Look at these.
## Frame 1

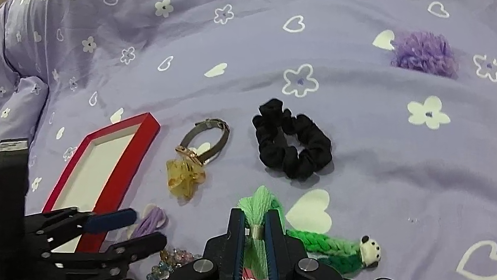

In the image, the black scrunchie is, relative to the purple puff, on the left.
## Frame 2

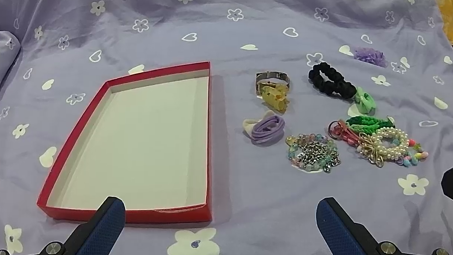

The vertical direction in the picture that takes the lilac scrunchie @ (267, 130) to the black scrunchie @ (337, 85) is up.
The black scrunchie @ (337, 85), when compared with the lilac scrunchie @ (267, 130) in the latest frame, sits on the right.
